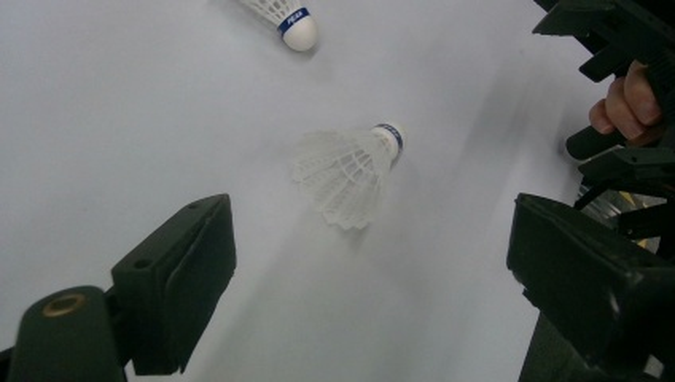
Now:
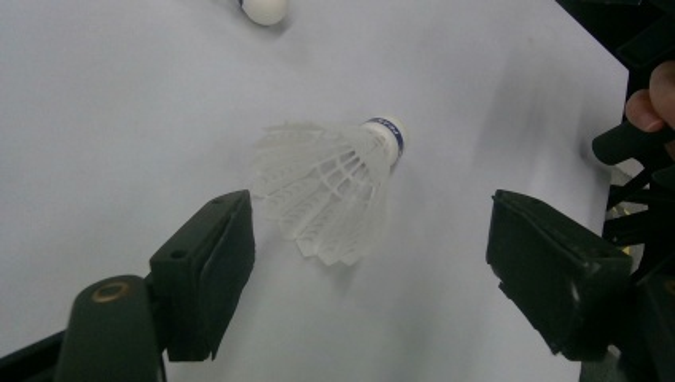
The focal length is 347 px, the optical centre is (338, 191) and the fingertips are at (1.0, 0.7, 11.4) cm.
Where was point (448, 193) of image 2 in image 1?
[439, 181]
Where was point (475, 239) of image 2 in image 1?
[461, 217]
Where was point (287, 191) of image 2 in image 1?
[316, 177]
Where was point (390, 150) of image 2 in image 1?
[392, 148]
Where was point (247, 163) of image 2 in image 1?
[288, 157]
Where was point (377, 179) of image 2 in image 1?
[379, 170]
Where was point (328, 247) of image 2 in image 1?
[345, 217]
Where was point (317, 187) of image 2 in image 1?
[338, 174]
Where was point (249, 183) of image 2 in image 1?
[289, 172]
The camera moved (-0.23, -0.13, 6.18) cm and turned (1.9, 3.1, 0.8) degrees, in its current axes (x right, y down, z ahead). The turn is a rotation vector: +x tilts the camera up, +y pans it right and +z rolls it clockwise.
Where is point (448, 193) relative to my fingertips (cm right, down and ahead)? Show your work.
Same point in image 1: (439, 181)
Lens distortion: small
Without the rotation = (439, 181) rotated by (-1.9, -3.1, -0.8) degrees = (419, 191)
Disparity in x = 419 - 448 = -29 px
Pixels from centre = 419 - 338 = 81 px
Depth = (focal length · move right - pixels from centre · move ahead) / disparity = (347 · (-0.23) - 81 · 6.18) / (-29) = (-79.81 - 500.58) / (-29) = -580.39 / (-29) = 20.0 cm
Right of the camera = (x - centre x) · depth / focal length = (448 - 338) · 20.0 / 347 = 6.3 cm
Down from the camera = (y - centre y) · depth / focal length = (193 - 191) · 20.0 / 347 = 0.1 cm
From the fingertips = (right, down, depth) - fingertips = (6.3, 0.1, 20.0) - (1.0, 0.7, 11.4) = (5.3, -0.6, 8.6) cm
Is that point where the fingertips would close? no
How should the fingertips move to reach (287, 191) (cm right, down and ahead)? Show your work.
Same point in image 1: (316, 177)
Lens distortion: small
Without the rotation = (316, 177) rotated by (-1.9, -3.1, -0.8) degrees = (297, 189)
Disparity in x = 297 - 287 = 10 px
Pixels from centre = 297 - 338 = -41 px
Depth = (focal length · move right - pixels from centre · move ahead) / disparity = (347 · (-0.23) - (-41) · 6.18) / 10 = (-79.81 - (-253.38)) / 10 = 173.57 / 10 = 17.4 cm
Right of the camera = (x - centre x) · depth / focal length = (287 - 338) · 17.4 / 347 = -2.6 cm
Down from the camera = (y - centre y) · depth / focal length = (191 - 191) · 17.4 / 347 = 0.0 cm
From the fingertips = (right, down, depth) - fingertips = (-2.6, 0.0, 17.4) - (1.0, 0.7, 11.4) = (-3.6, -0.7, 6.0) cm
Is that point where the fingertips would close? no
